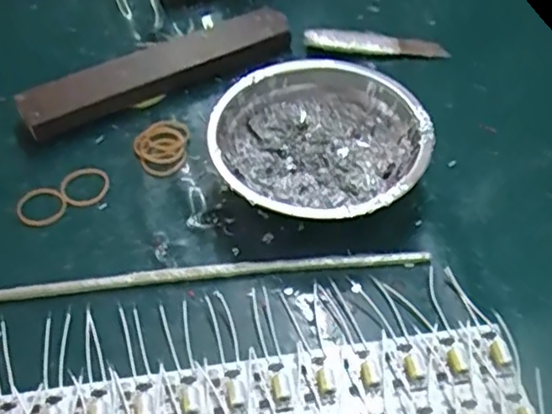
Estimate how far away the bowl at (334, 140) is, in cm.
38.6
